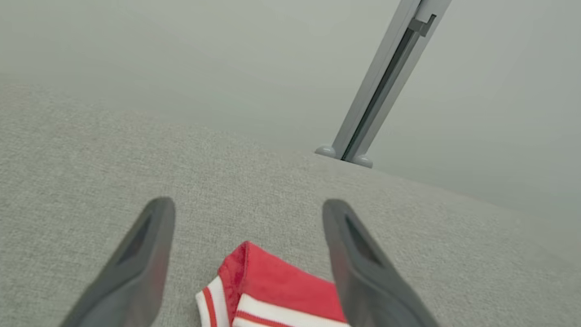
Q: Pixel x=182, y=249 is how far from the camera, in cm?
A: The camera is separated from pixel x=182, y=249 by 23.7 cm.
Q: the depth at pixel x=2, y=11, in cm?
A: The z-distance from the camera to pixel x=2, y=11 is 57.4 cm.
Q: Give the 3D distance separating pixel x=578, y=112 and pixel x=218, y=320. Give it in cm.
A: The distance separating pixel x=578, y=112 and pixel x=218, y=320 is roughly 80.4 cm.
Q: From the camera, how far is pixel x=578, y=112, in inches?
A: Pixel x=578, y=112 appears at a camera distance of 29.5 in.
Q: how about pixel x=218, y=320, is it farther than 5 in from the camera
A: Yep.
